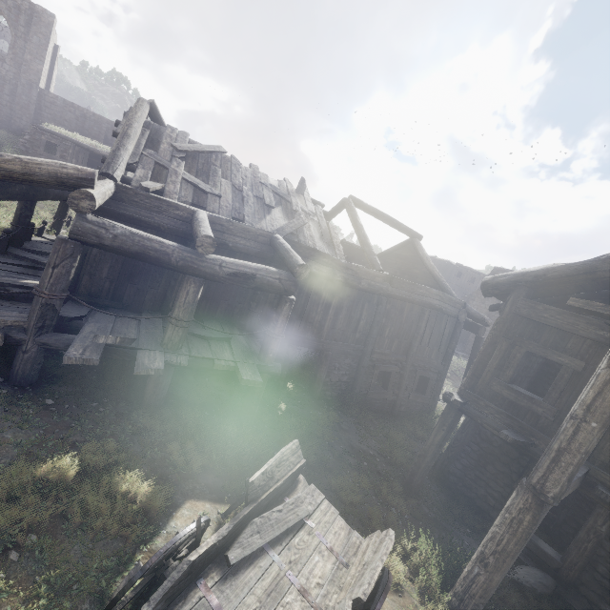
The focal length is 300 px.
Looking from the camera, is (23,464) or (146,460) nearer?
(23,464)

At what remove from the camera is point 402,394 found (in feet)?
43.6

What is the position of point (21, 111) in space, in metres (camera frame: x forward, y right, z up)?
(27.17, -25.26, 17.28)

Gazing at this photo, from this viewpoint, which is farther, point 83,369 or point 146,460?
point 83,369

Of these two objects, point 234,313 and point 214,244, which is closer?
point 214,244

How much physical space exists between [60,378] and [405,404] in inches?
489

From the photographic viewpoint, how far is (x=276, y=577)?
12.1 feet

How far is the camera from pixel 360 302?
1133 centimetres

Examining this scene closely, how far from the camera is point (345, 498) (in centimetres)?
683

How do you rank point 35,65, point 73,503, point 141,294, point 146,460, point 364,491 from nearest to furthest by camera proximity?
point 73,503 < point 146,460 < point 364,491 < point 141,294 < point 35,65

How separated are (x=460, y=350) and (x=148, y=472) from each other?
1370 inches

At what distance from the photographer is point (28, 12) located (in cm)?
2572

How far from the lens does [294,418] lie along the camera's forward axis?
8.56m

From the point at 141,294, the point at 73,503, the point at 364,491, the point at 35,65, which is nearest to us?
the point at 73,503

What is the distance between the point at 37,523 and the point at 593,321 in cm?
973

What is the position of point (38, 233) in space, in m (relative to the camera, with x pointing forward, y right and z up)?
(12.86, -11.23, 2.99)

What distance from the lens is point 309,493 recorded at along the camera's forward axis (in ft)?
16.8

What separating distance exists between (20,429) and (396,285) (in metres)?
11.0

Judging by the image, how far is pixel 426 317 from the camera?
41.9ft

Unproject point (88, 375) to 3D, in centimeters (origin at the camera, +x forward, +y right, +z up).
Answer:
(682, -485, -157)

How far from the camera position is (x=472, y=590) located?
4.88 meters

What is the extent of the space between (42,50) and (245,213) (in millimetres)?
33046

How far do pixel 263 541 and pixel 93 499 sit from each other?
2278 millimetres
